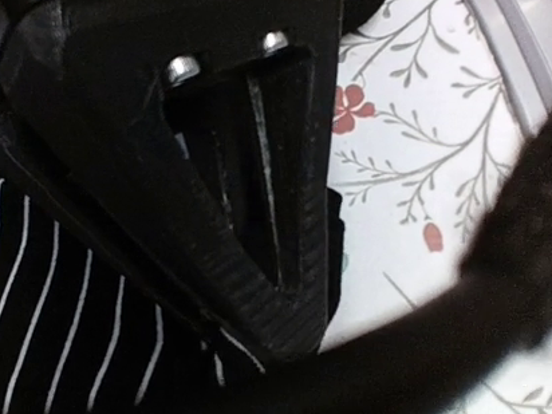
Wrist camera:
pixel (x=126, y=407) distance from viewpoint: 96 mm.
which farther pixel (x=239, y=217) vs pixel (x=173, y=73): Pixel (x=239, y=217).
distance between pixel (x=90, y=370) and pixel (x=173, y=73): 77 mm.
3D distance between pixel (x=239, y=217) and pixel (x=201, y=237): 22 mm.
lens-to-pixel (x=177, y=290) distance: 89 mm.
